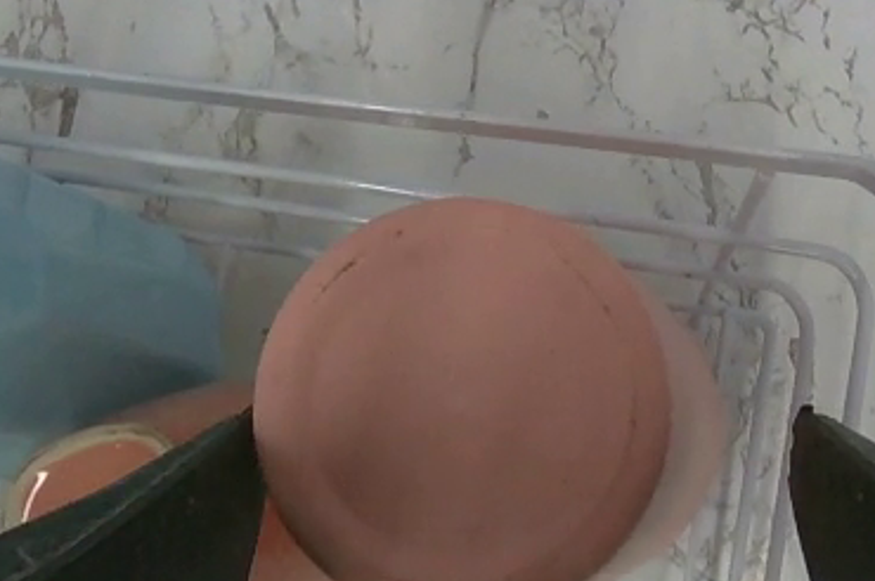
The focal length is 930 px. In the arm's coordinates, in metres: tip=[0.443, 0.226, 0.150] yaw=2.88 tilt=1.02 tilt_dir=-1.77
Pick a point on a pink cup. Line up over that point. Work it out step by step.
Pink cup: at (459, 407)
Where the gripper would land: (525, 440)
Error right in the image ≈ -0.007 m
Error up in the image ≈ 0.004 m
Image right, in the arm's axes = (cos(yaw), sin(yaw)) = (cos(2.88), sin(2.88)) = (-0.966, 0.259)
Image up, in the arm's axes = (-sin(yaw), cos(yaw)) = (-0.259, -0.966)
Move = error right × image right + error up × image up = -0.007 × (-0.966, 0.259) + 0.004 × (-0.259, -0.966) = (0.006, -0.006) m
Target = tip + move = (0.443, 0.226) + (0.006, -0.006) = (0.449, 0.220) m
Length of the move = √(0.006² + (-0.006)²) = 0.008 m
Lined up before moving (within 0.02 m)? 0.008 < 0.02, so yes
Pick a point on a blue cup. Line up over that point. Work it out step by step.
Blue cup: at (1, 312)
Where the gripper would land: (525, 440)
Error right in the image ≈ -0.112 m
Error up in the image ≈ 0.027 m
Image right, in the arm's axes = (cos(yaw), sin(yaw)) = (cos(2.88), sin(2.88)) = (-0.966, 0.259)
Image up, in the arm's axes = (-sin(yaw), cos(yaw)) = (-0.259, -0.966)
Move = error right × image right + error up × image up = -0.112 × (-0.966, 0.259) + 0.027 × (-0.259, -0.966) = (0.101, -0.055) m
Target = tip + move = (0.443, 0.226) + (0.101, -0.055) = (0.544, 0.171) m
Length of the move = √(0.101² + (-0.055)²) = 0.115 m
Lined up before moving (within 0.02 m)? 0.115 ≥ 0.02, so no
